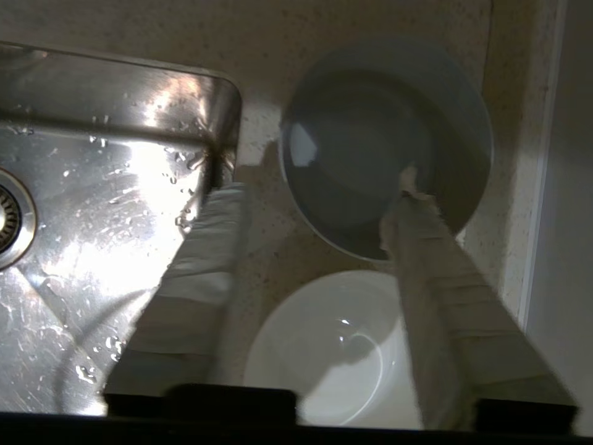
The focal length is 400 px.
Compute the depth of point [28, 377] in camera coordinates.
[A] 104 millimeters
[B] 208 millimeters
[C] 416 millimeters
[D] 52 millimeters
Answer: [C]
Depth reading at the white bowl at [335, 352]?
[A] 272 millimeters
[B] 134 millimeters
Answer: [A]
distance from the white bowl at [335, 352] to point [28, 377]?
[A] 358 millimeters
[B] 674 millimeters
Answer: [A]
